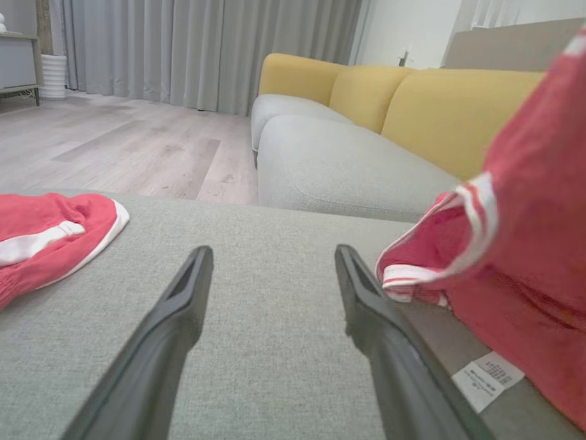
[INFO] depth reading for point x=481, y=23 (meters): 1.66
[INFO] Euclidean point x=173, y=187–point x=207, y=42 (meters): 2.49
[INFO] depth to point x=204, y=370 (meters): 0.19
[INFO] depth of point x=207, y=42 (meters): 3.19
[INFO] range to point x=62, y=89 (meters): 2.61
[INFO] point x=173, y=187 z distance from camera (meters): 1.37
